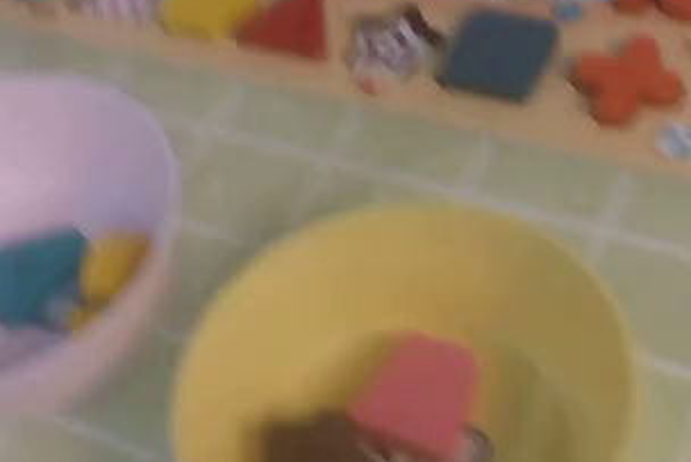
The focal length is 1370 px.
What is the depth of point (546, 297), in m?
0.38
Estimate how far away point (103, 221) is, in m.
0.46
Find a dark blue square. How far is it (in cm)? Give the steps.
Position in the image: (501, 48)
Opposite edges: (453, 43), (546, 64)
Size in pixels = √((546 - 453)² + (64 - 43)²) = 95 px
Actual size ≈ 3.3 cm
Distance from the camera = focal length · actual size / size in pixels = 1370 · 3.3 / 95 = 47.6 cm
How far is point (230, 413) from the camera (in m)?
0.39
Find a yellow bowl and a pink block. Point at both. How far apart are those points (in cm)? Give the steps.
Yellow bowl: pixel (294, 333), depth ≈ 40.7 cm
Pink block: pixel (414, 406), depth ≈ 38.6 cm
Gap across the image ≈ 3.9 cm
Depth gap = 40.7 - 38.6 = 2.1 cm
Distance = √(gap across the image² + depth gap²) = √(3.9² + 2.1²) = 4.4 cm
